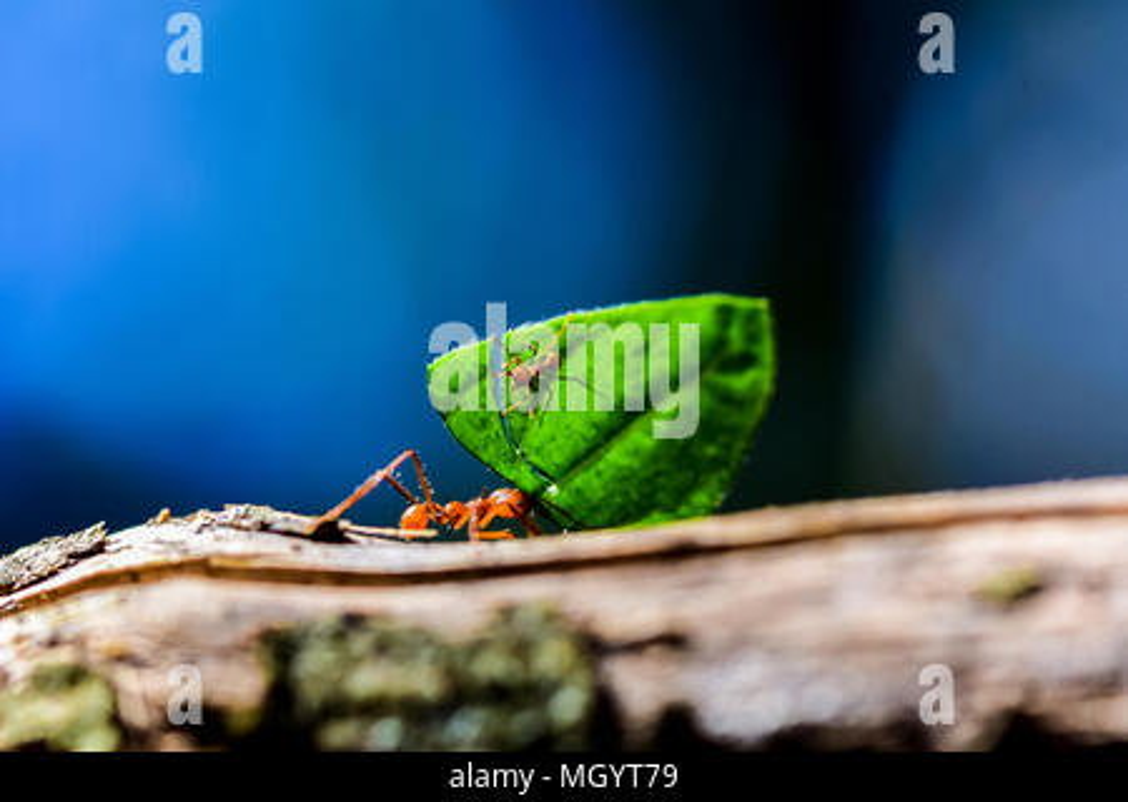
Work out how long the orange ant located at (437, 510) is. I need it in centimetres.
Answer: 1.1 cm
How wide must the gripper open to fit around the orange ant located at (437, 510) (centimetres)?
Answer: 0.4 cm
The green leaf fragment located at (617, 407) is how far from the orange ant located at (437, 510) (centimetres)?
Answer: 1.4 cm
How long is the green leaf fragment, as best you can tell (centimetres)?
Answer: 1.3 cm
